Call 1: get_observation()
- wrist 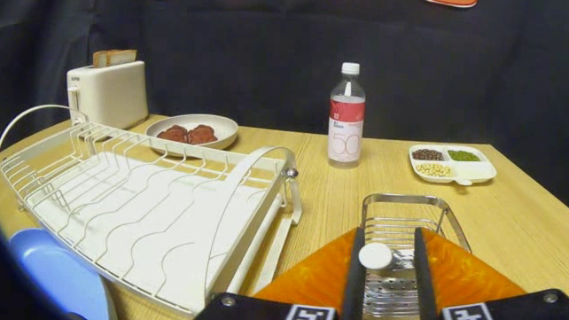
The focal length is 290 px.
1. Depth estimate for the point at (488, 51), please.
Approx. 52.5 cm.
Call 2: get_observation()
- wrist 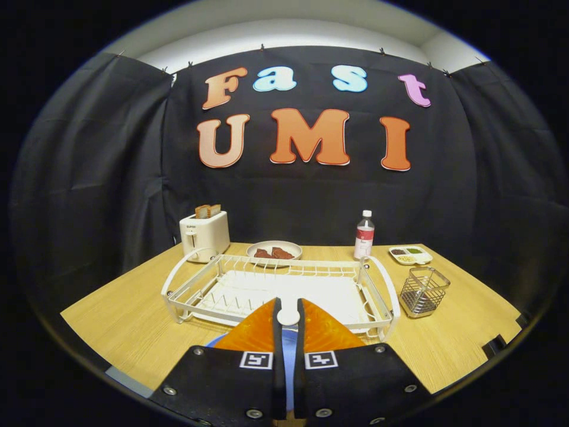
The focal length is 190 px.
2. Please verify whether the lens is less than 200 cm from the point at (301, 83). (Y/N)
Y.
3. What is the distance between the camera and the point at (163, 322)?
Approx. 27.7 cm.
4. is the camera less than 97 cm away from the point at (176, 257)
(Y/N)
Y.
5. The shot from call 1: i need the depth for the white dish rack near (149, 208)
Approx. 35.2 cm.
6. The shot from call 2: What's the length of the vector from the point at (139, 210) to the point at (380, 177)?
Approx. 116.0 cm.
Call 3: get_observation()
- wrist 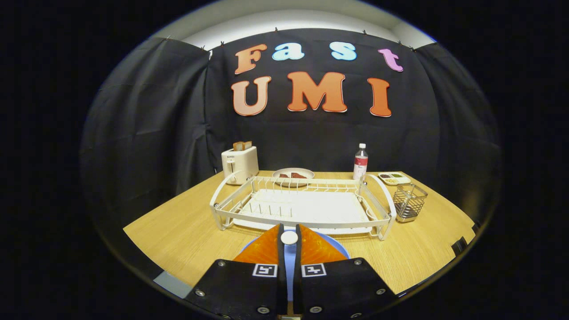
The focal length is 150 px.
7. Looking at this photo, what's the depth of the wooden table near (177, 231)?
Approx. 26.3 cm.
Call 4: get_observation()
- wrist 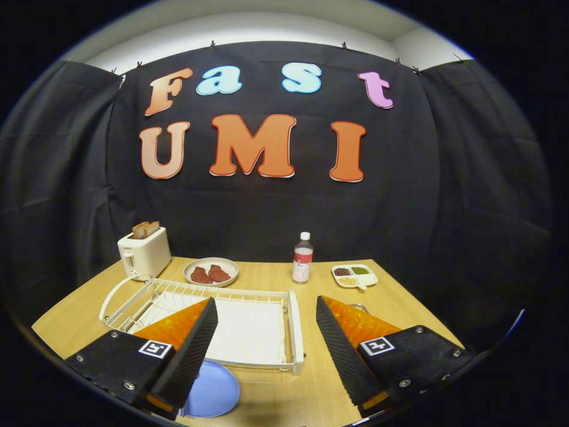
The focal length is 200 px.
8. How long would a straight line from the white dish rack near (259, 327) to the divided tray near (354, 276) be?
Approx. 40.2 cm.
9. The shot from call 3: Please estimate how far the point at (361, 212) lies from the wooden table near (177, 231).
Approx. 52.3 cm.
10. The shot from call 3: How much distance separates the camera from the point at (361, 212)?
Approx. 37.2 cm.
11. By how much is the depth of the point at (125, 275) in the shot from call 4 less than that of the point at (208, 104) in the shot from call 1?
27.2 cm.
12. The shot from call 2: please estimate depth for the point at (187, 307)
Approx. 27.3 cm.
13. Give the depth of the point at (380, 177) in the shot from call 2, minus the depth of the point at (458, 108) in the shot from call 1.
16.8 cm.
